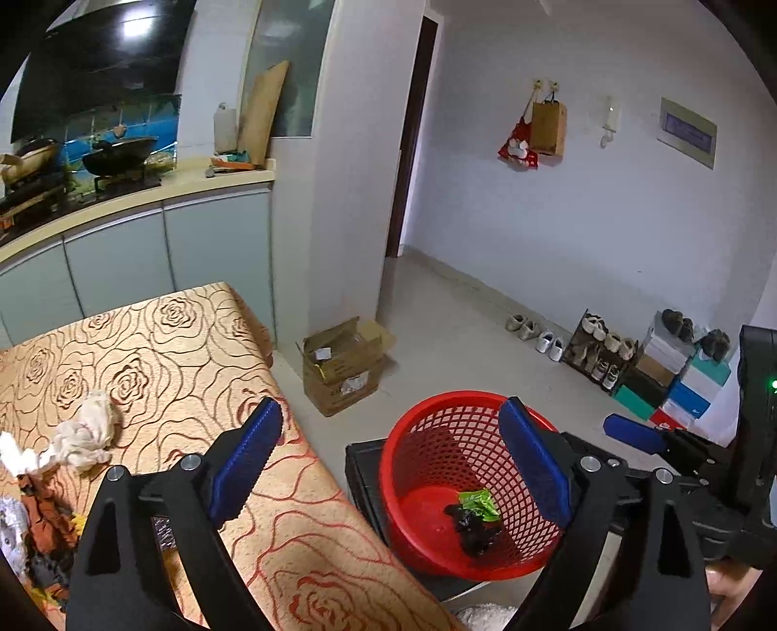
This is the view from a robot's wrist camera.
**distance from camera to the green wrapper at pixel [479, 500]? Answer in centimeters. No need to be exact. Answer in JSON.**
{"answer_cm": 33}

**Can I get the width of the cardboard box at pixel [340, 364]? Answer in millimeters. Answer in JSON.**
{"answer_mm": 371}

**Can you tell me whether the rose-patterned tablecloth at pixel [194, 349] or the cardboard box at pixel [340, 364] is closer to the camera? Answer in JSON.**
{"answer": "rose-patterned tablecloth"}

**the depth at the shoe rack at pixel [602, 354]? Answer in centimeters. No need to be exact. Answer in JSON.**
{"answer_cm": 133}

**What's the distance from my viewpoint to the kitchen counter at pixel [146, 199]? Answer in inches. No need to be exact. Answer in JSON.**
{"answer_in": 24}

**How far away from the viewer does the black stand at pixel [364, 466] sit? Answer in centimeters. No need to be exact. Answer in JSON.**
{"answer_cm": 40}

